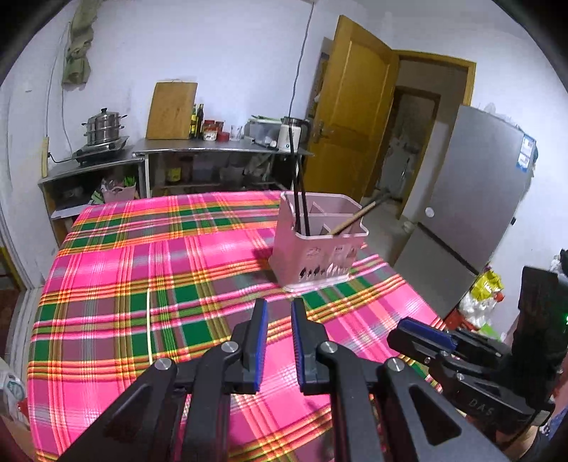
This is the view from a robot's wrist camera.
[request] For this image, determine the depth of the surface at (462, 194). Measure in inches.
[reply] approximately 31.5 inches
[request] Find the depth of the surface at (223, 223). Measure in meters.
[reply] approximately 0.508 meters
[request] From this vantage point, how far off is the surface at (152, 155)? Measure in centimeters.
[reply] approximately 117.1 centimeters
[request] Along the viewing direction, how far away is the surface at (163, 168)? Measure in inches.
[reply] approximately 51.4 inches
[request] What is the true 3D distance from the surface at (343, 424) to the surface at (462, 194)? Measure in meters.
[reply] approximately 1.225 meters
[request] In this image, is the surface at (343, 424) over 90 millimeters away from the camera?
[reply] no
